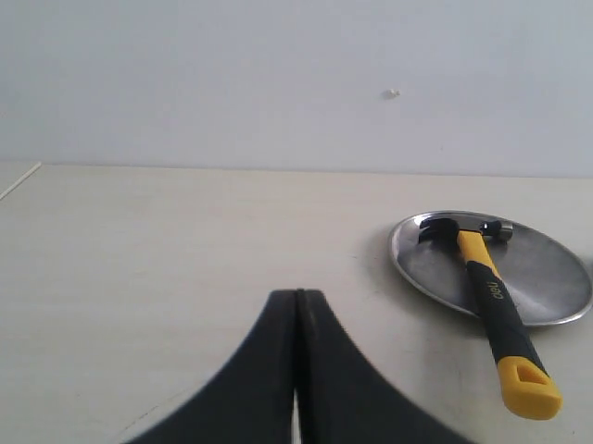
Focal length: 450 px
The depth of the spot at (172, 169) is 688 mm.
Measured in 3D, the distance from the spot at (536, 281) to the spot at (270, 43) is 421 mm.
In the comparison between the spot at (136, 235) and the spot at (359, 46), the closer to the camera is the spot at (136, 235).
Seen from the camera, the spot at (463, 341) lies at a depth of 390 mm.
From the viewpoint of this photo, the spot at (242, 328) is 392 mm away.
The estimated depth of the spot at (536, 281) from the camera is 464 mm.
